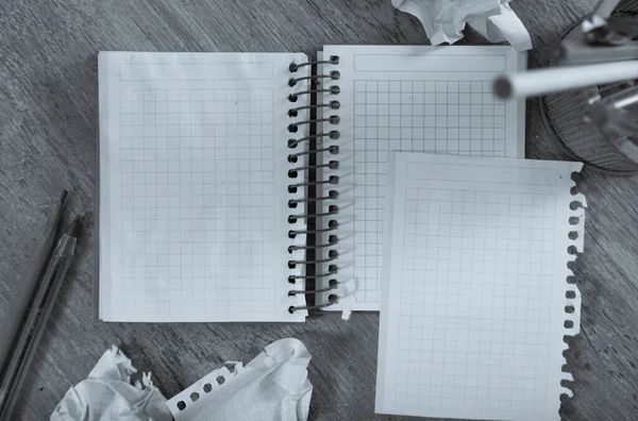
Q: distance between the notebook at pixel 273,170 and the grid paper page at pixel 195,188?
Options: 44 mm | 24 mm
44 mm
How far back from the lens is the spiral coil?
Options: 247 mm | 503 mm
503 mm
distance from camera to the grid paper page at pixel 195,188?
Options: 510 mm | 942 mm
510 mm
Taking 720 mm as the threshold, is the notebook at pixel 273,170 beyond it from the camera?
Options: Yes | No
No
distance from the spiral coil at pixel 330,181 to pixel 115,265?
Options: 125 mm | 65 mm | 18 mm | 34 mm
125 mm
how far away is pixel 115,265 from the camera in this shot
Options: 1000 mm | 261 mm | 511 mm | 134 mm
511 mm
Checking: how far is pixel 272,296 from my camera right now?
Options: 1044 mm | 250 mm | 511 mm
511 mm
